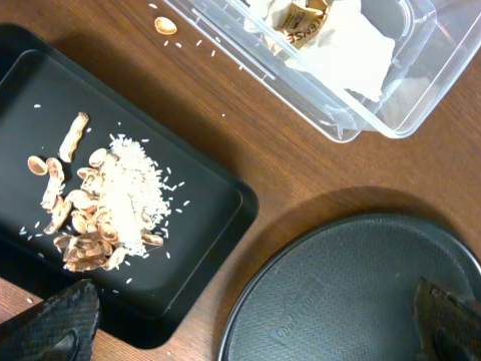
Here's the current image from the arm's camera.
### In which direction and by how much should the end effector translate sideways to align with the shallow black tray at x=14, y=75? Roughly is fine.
0.22 m to the left

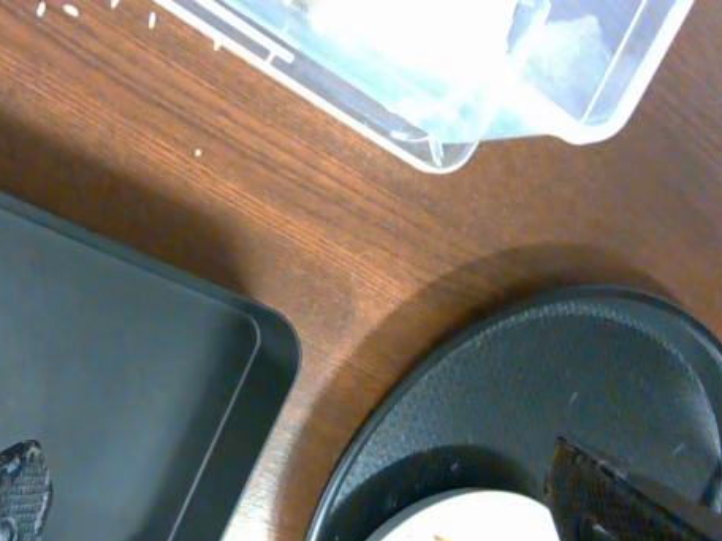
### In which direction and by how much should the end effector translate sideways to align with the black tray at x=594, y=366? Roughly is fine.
0.19 m to the right

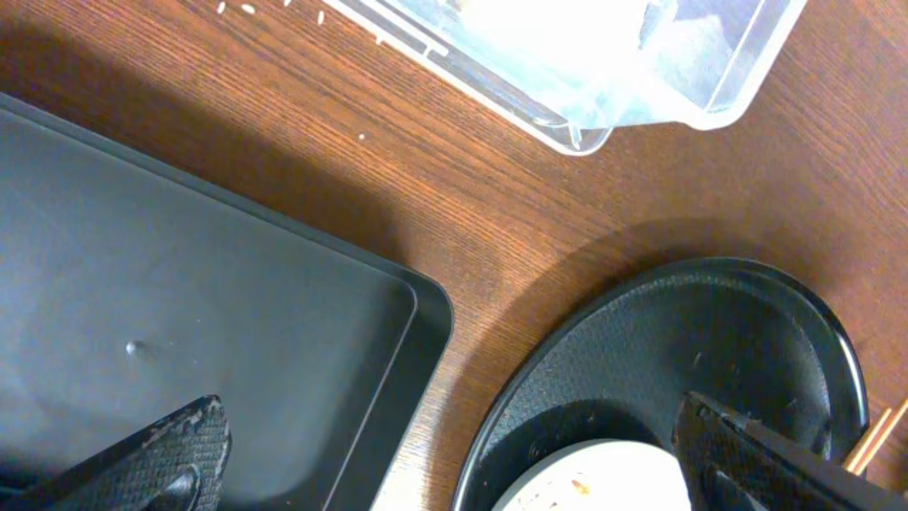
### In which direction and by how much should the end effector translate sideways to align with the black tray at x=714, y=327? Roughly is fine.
0.19 m to the right

